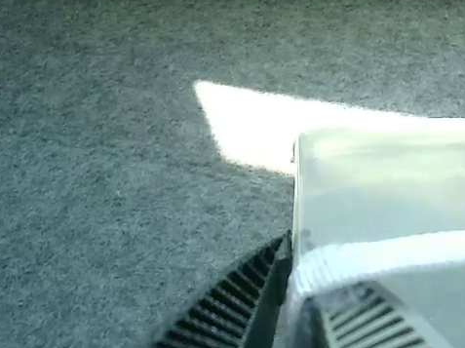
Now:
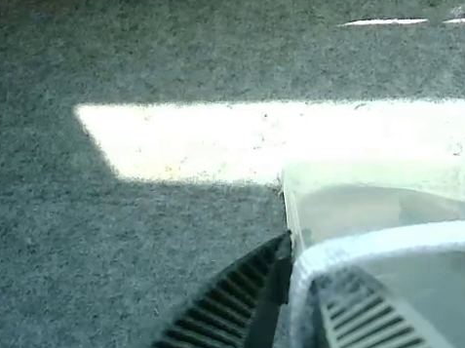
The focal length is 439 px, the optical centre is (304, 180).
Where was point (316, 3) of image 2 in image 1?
[450, 32]
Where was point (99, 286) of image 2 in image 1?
[175, 253]
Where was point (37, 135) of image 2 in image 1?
[153, 100]
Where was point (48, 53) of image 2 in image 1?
[182, 32]
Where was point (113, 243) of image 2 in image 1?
[199, 214]
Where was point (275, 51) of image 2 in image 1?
[401, 67]
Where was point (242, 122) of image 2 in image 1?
[355, 126]
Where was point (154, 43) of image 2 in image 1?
[283, 40]
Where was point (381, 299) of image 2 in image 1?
on the gripper
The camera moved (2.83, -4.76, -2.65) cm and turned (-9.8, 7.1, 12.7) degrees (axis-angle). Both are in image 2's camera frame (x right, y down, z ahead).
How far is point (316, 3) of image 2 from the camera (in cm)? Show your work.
In image 1: (450, 32)
Lens distortion: small
Corrected for the turn = (450, 32) rotated by (9.8, -7.1, -12.7) degrees = (355, -76)
Shift in y = -76 − 3 = -79 px
Pixels from centre = -76 − 180 = -256 px
Depth = (focal length × move down − pixels from centre × move ahead) / shift = (439 × (-4.76) − (-256) × (-2.65)) / (-79) = (-2089.64 − 678.4) / (-79) = -2768.04 / (-79) = 35.0 cm
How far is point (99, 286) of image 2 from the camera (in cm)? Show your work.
In image 1: (175, 253)
Lens distortion: small
Corrected for the turn = (175, 253) rotated by (9.8, -7.1, -12.7) degrees = (129, 212)
Shift in y = 212 − 286 = -74 px
Pixels from centre = 212 − 180 = 32 px
Depth = (focal length × move down − pixels from centre × move ahead) / shift = (439 × (-4.76) − 32 × (-2.65)) / (-74) = (-2089.64 − (-84.8)) / (-74) = -2004.84 / (-74) = 27.1 cm
